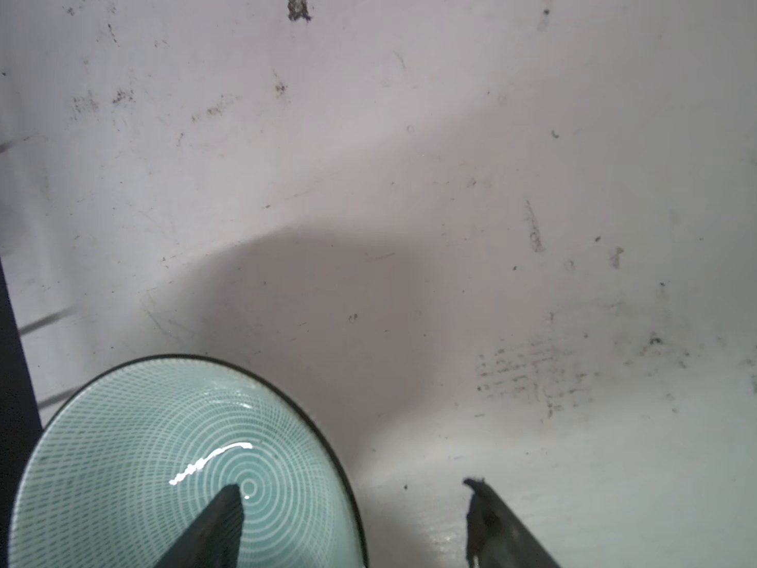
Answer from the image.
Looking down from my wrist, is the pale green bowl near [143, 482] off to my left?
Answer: yes
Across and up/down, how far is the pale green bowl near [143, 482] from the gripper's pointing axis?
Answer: 8.0 cm to the left and 2.9 cm down
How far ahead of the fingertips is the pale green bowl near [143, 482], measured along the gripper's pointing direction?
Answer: ~2.9 cm
